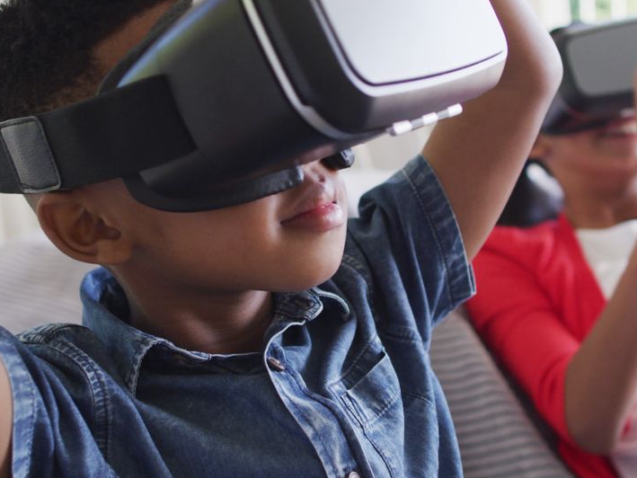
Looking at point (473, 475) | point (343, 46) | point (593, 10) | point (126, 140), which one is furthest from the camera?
point (593, 10)

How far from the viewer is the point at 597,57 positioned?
3.86 ft

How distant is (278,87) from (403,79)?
0.21ft

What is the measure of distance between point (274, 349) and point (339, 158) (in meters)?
0.15

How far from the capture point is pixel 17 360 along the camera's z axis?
580mm

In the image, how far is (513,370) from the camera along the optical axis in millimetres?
1200

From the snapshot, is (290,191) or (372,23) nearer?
(372,23)

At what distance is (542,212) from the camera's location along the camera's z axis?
4.86 ft

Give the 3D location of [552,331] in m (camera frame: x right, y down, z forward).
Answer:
(0.29, 0.12, 1.19)

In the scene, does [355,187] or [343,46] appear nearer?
[343,46]

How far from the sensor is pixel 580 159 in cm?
137

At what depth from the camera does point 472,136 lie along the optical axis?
30.1 inches

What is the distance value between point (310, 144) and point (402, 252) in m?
0.32

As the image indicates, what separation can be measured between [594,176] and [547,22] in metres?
0.62

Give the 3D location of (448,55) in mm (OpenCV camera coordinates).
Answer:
(68, -96, 502)

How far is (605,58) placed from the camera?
1175 mm

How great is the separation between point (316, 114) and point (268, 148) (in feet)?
0.12

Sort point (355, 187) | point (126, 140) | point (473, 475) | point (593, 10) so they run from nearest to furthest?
point (126, 140) < point (473, 475) < point (355, 187) < point (593, 10)

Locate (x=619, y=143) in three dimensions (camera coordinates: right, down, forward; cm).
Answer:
(42, -13, 134)

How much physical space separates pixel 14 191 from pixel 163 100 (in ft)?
0.55

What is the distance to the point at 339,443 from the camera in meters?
0.68

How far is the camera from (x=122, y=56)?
61 cm

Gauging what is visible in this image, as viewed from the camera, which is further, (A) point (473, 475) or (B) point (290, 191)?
(A) point (473, 475)
